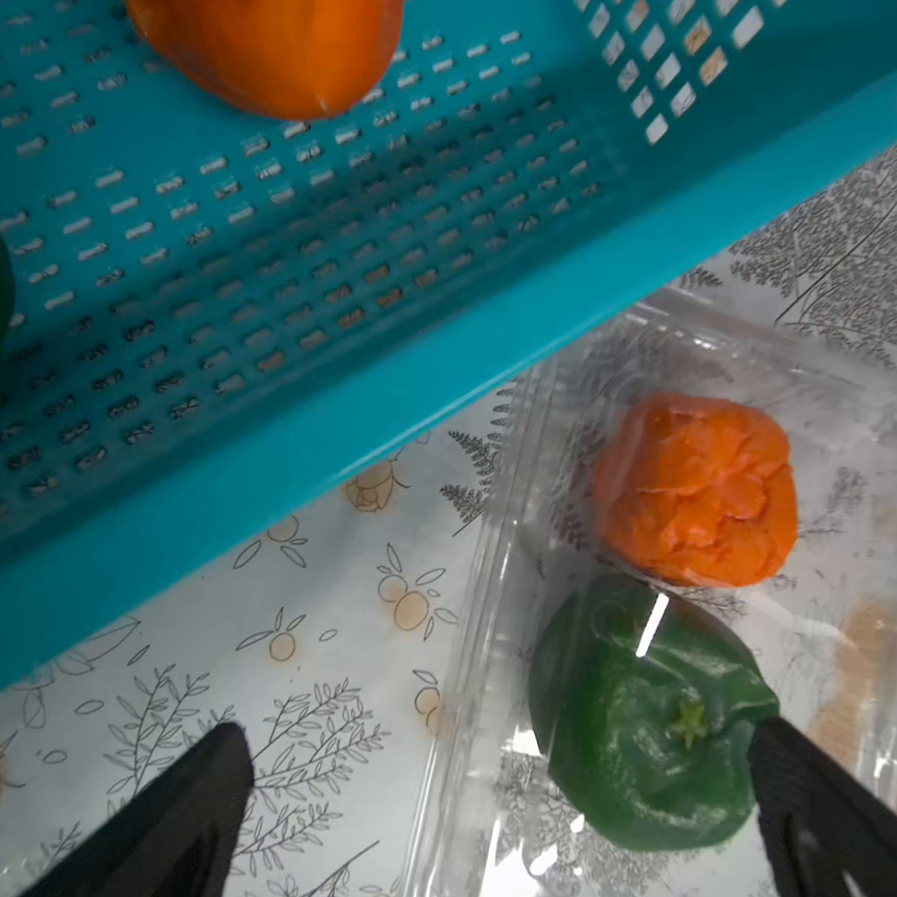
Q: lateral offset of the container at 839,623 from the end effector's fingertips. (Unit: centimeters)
It comes to 14.5 cm to the right.

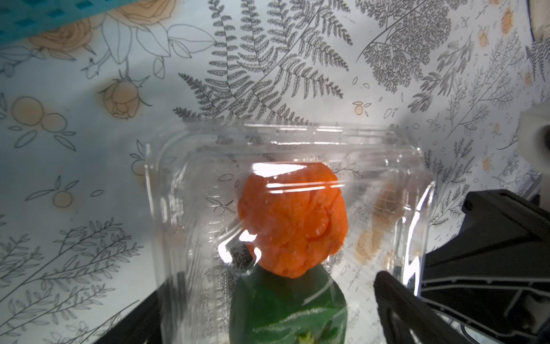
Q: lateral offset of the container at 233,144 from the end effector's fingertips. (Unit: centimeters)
It comes to 2.9 cm to the left.

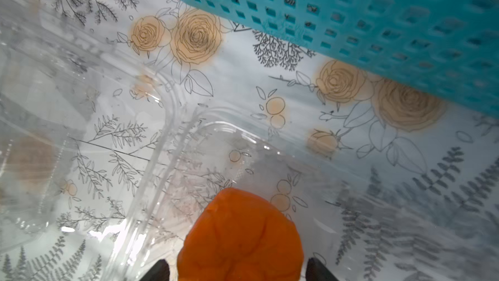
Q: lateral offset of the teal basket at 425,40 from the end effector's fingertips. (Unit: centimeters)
It comes to 7.4 cm to the right.

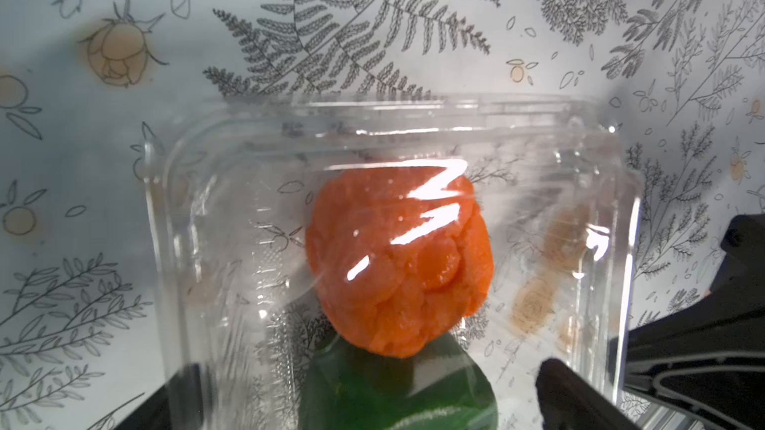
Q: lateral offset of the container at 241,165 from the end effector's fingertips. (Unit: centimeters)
It comes to 4.7 cm to the left.

